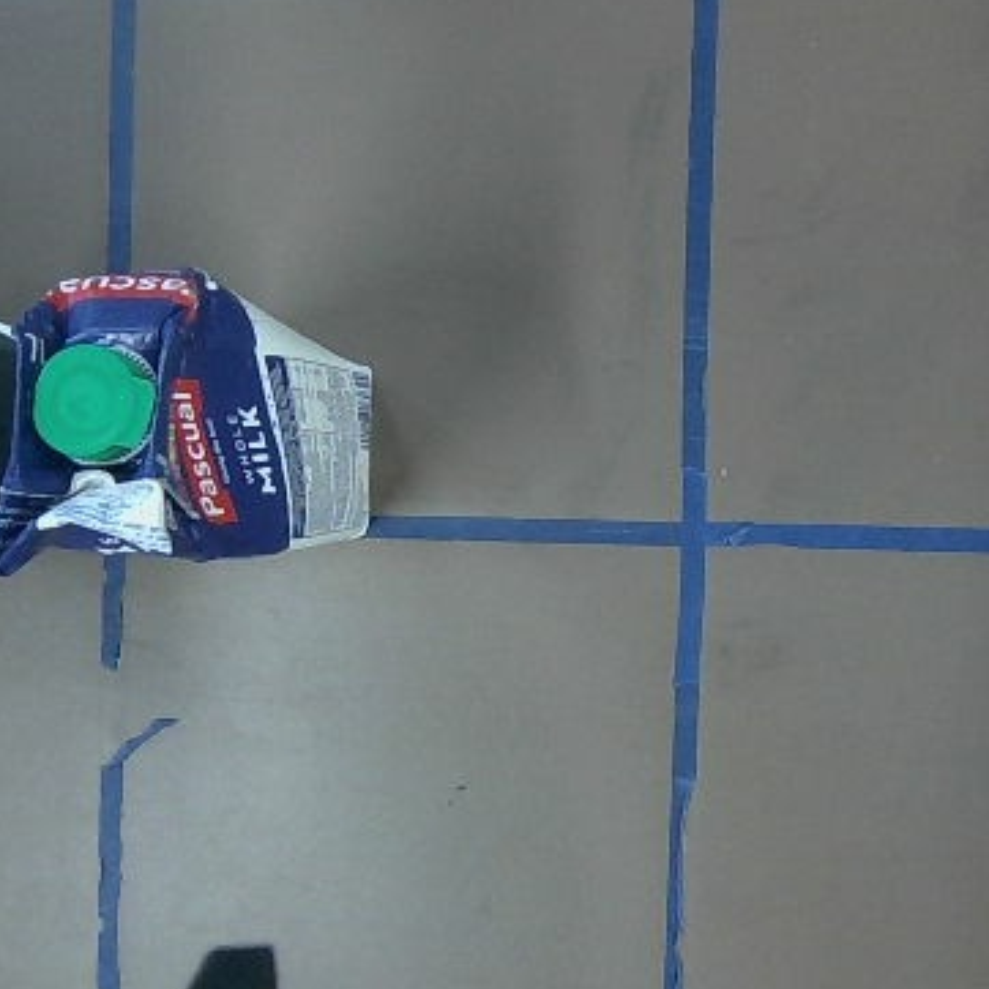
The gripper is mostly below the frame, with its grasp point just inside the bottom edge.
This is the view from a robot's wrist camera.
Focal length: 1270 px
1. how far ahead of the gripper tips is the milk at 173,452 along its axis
20.4 centimeters
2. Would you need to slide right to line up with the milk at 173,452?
no
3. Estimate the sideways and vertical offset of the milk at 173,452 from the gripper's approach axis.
left: 12.2 centimeters, up: 5.1 centimeters
